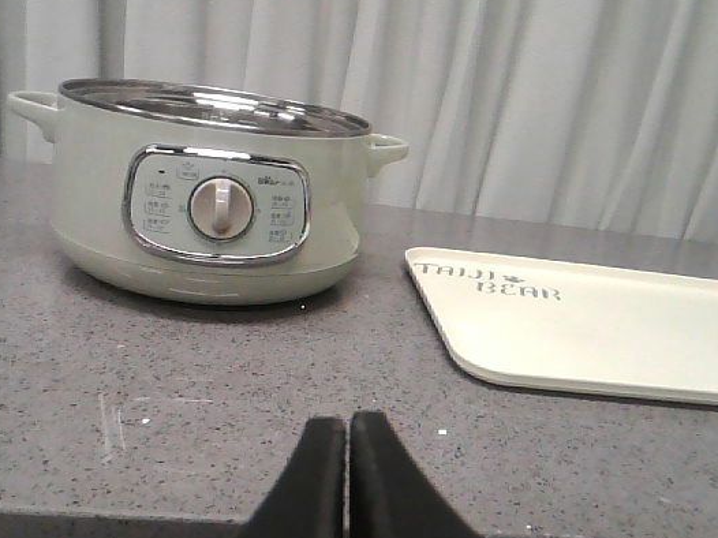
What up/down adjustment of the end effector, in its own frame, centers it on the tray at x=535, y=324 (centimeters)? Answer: down: 15.1
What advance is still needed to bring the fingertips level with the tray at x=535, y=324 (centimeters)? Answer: 38.4
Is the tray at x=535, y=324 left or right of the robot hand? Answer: right
